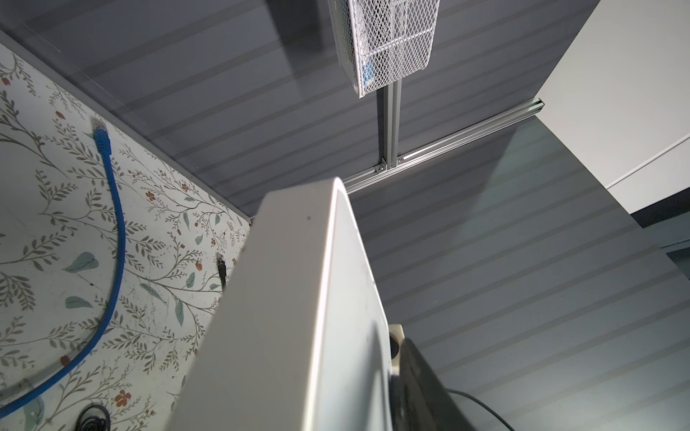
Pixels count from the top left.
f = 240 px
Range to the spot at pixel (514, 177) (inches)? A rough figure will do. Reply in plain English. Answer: The distance between the lens and the spot at pixel (514, 177) is 27 inches.
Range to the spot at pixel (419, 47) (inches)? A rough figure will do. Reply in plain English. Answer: The distance between the lens and the spot at pixel (419, 47) is 13 inches.
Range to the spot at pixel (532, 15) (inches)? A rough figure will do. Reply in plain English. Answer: The distance between the lens and the spot at pixel (532, 15) is 19 inches.
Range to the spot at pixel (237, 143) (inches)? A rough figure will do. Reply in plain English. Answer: The distance between the lens and the spot at pixel (237, 143) is 20 inches.
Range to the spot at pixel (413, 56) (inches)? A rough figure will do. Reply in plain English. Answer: The distance between the lens and the spot at pixel (413, 56) is 13 inches.
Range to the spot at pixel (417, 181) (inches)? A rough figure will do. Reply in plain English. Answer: The distance between the lens and the spot at pixel (417, 181) is 29 inches.
